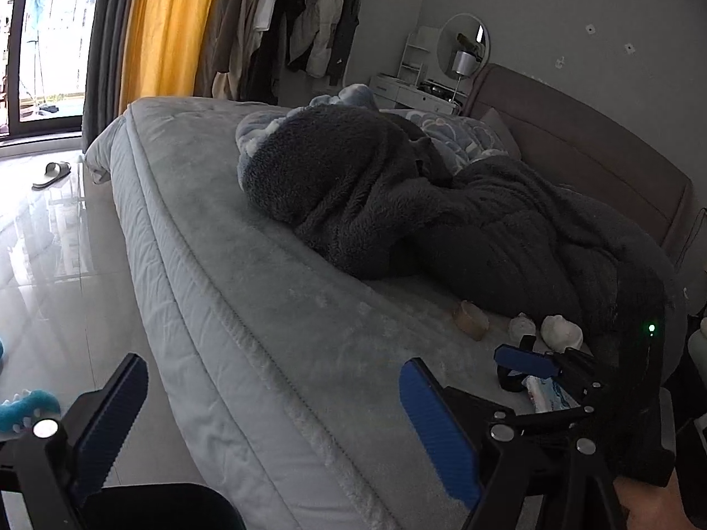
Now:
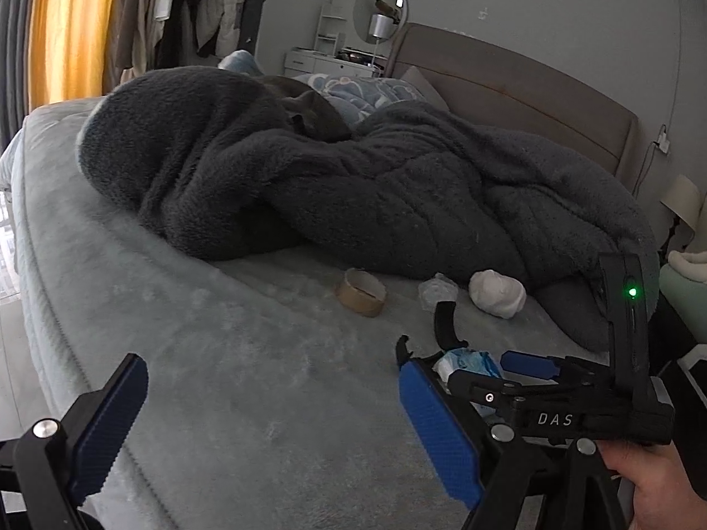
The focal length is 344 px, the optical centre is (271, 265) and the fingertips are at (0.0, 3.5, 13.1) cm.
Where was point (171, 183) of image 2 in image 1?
[337, 208]
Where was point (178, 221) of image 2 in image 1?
[346, 243]
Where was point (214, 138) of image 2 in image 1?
[378, 178]
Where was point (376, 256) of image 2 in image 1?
[482, 293]
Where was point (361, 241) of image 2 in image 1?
[474, 279]
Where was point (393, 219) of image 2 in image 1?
[497, 265]
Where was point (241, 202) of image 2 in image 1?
[399, 237]
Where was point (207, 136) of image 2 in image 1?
[371, 175]
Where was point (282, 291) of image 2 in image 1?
[417, 311]
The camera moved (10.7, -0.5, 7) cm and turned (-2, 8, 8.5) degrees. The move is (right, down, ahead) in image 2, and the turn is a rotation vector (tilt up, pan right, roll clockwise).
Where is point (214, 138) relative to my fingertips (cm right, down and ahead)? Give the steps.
Match in image 1: (378, 178)
Lens distortion: too large to triangulate
Estimated depth ≈ 30.8 cm
Right of the camera ≈ -5.5 cm
Down from the camera ≈ -12.1 cm
Offset = (right, down, depth) − fingertips = (-5.5, -12.1, 30.8) − (0.0, 3.5, 13.1) = (-5.5, -15.6, 17.7) cm
If I closed now, would that point be between the fingertips? no
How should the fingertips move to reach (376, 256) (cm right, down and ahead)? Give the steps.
Match in image 1: (482, 293)
Lens distortion: too large to triangulate
Estimated depth ≈ 34.2 cm
Right of the camera ≈ 10.7 cm
Down from the camera ≈ -1.0 cm
Offset = (right, down, depth) − fingertips = (10.7, -1.0, 34.2) − (0.0, 3.5, 13.1) = (10.7, -4.5, 21.1) cm
If I closed now, would that point be between the fingertips? no
